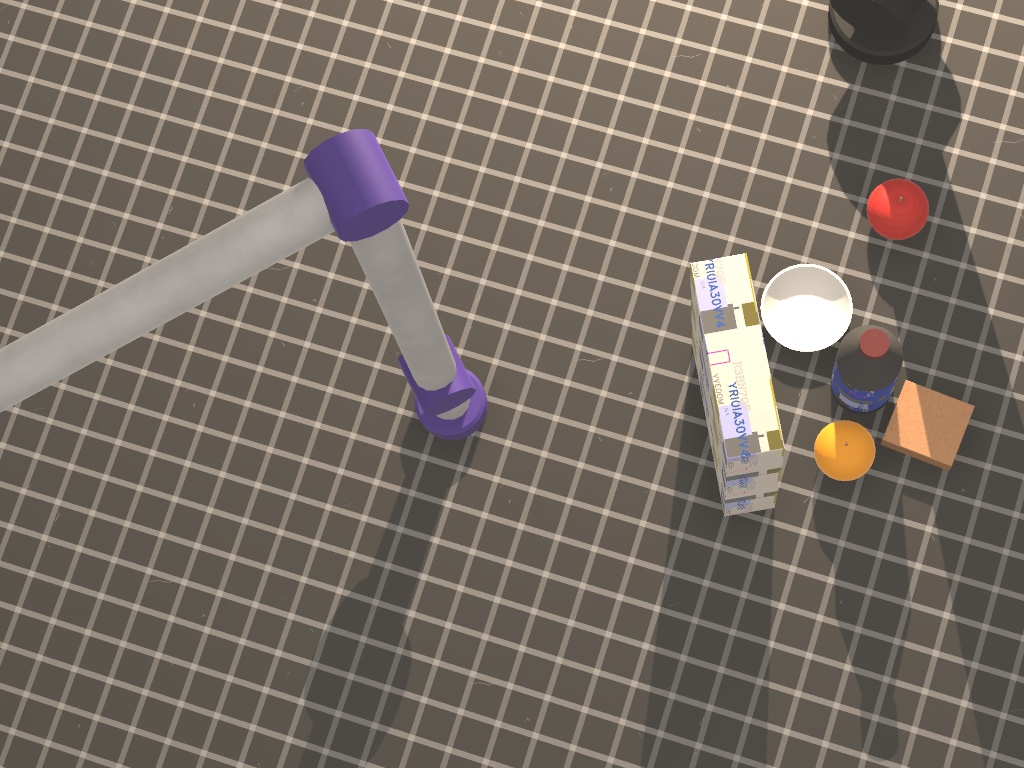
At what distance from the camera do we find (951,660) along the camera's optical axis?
2244 millimetres

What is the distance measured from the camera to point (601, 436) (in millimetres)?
2335

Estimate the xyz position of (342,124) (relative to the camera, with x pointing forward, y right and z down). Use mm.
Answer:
(2448, -197, -302)

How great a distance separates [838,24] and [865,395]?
44.9cm

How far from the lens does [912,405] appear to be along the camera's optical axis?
89.91 inches

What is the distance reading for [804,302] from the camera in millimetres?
2345

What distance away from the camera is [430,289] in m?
2.392

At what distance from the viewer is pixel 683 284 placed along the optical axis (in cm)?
236.7

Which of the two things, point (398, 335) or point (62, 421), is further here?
point (62, 421)

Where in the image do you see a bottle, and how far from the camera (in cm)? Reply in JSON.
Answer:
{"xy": [866, 369], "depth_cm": 217.1}

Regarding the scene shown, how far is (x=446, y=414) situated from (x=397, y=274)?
517 mm

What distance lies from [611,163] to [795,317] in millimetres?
277

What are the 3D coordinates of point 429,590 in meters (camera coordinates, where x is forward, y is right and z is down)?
(2.312, -0.091, 0.227)

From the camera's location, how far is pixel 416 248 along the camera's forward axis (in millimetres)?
2405

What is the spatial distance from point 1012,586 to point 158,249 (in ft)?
3.381

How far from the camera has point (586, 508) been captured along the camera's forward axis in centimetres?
231.8

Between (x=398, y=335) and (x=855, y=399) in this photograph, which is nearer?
(x=398, y=335)
